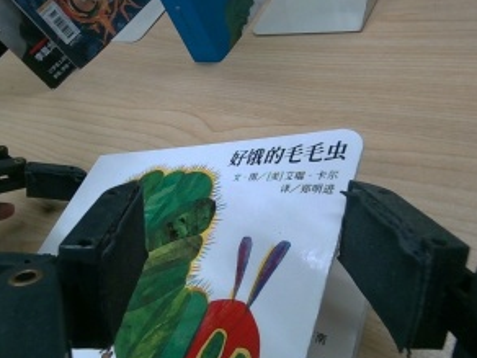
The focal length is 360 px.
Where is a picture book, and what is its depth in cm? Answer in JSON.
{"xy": [15, 31], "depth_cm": 33.8}
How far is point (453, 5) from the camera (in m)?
0.205
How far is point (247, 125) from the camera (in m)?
0.220
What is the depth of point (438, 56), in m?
0.190
